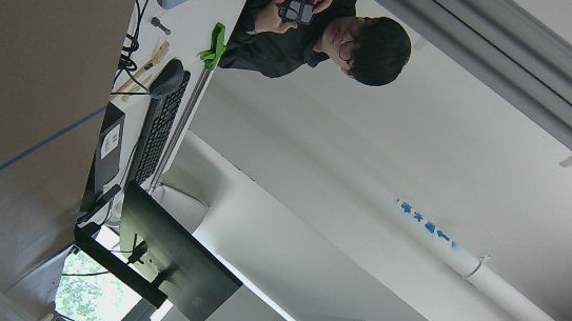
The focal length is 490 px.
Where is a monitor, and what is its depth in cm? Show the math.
Location: (168, 256)
Opposite edges: (121, 212), (219, 304)
Size in pixels = sqrt((219 - 121)^2 + (304 - 212)^2) = 134 px
Real size ≈ 31.2 cm
Distance from the camera = focal length * real size / size in pixels = 490 * 31.2 / 134 = 114.1 cm
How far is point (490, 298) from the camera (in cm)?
253.7
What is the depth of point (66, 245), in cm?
104.9
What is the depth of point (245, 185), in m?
2.434
